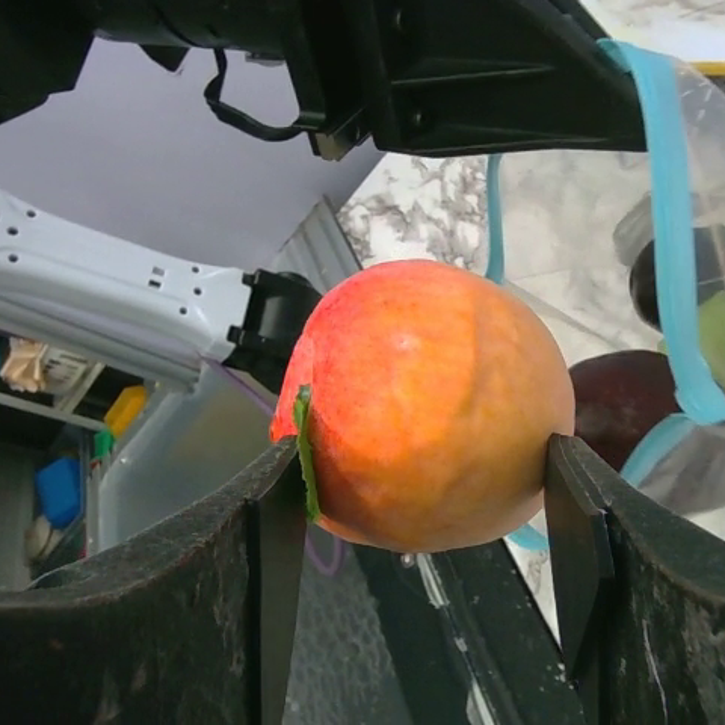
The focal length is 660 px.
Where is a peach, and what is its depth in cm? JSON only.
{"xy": [422, 407], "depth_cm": 12.7}
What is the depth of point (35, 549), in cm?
241.9
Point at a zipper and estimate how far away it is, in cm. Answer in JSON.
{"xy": [671, 227], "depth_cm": 17.9}
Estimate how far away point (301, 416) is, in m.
0.131
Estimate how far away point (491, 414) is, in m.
0.131
